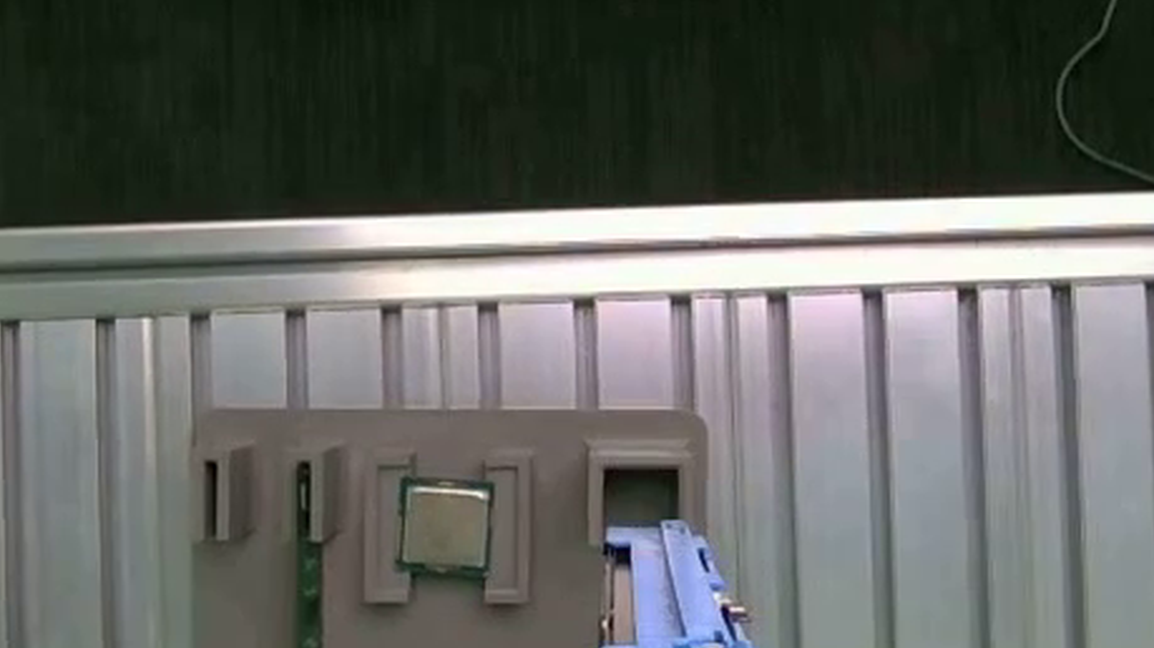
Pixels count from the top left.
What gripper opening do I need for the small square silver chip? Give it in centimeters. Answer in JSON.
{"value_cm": 3.5}
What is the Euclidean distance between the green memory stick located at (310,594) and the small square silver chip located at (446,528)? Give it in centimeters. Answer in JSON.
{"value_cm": 5.9}
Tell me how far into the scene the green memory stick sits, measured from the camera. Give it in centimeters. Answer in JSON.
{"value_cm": 38.5}
